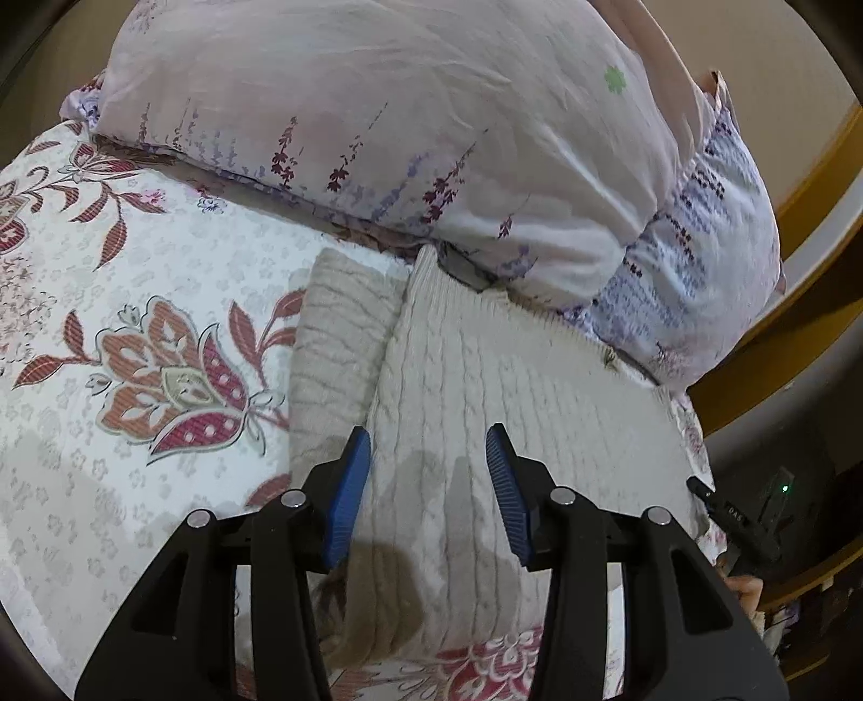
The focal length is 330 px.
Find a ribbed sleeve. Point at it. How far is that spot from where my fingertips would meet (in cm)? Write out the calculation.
Where the fingertips would meet: pixel (429, 438), depth ≈ 13.1 cm
Ribbed sleeve: pixel (340, 335), depth ≈ 14.9 cm
Forward = object depth - fingertip depth = 14.9 - 13.1 = 1.8 cm
Right of the fingertips ≈ -4.1 cm
Down from the fingertips ≈ -4.2 cm
Distance = sqrt(forward^2 + right^2 + down^2) = sqrt(1.8^2 + (-4.1)^2 + (-4.2)^2) = 6.1 cm
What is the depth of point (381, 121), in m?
0.150
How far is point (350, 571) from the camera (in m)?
0.091
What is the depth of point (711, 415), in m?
1.294
